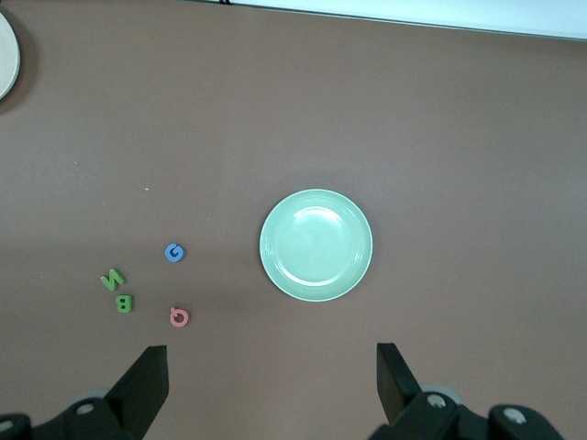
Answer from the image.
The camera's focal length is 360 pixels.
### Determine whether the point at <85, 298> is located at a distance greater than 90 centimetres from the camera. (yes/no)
No

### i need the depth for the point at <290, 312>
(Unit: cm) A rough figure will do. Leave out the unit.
65

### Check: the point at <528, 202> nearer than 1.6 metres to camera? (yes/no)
Yes

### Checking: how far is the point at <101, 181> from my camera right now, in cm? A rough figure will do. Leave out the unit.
63

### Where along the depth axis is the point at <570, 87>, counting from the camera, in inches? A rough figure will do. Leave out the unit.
26

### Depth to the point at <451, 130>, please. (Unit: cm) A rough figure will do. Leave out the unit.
65

